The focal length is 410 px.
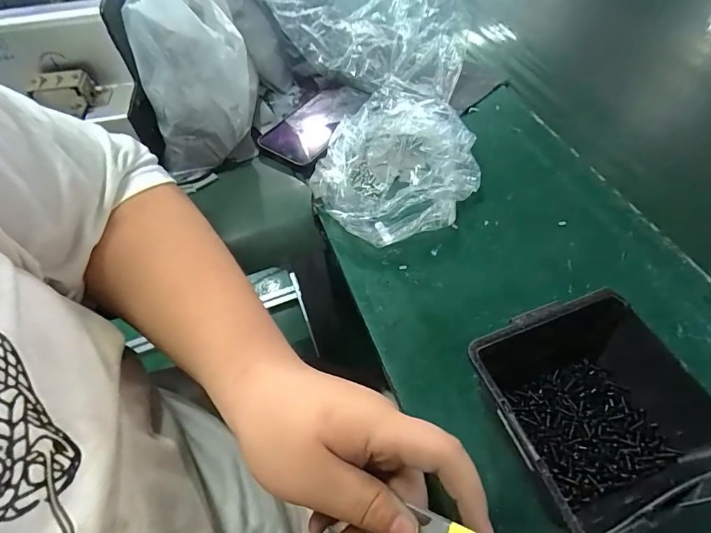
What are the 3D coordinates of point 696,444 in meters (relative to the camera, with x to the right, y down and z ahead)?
(0.212, 0.111, 0.254)

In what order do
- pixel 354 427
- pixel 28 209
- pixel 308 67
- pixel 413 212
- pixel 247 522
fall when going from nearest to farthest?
pixel 354 427 < pixel 28 209 < pixel 247 522 < pixel 413 212 < pixel 308 67

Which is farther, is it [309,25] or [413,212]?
[309,25]

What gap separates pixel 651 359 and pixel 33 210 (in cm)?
40.3

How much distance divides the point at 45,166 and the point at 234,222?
0.176m

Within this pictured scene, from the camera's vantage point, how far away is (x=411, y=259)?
0.372 metres

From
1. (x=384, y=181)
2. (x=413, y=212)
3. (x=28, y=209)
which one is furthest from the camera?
(x=384, y=181)

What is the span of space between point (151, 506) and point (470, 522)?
0.165 m

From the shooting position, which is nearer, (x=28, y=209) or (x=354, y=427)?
(x=354, y=427)

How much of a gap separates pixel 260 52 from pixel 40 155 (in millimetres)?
354

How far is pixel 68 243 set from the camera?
0.263 metres

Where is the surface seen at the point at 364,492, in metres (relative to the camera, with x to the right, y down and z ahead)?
(0.005, 0.108, 0.196)

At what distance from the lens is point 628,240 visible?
1.214 feet

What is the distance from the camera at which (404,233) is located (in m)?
0.378

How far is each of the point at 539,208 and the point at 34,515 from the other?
0.416 metres

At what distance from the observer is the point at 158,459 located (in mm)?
238

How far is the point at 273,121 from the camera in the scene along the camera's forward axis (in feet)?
1.566

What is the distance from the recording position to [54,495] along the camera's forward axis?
0.174m

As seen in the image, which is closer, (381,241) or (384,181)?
(381,241)

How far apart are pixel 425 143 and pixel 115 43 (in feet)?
1.000

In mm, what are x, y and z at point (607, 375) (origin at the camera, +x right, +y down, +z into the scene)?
(180, 78, 292)

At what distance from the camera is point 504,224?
0.394 m

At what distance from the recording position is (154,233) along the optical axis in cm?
29.2
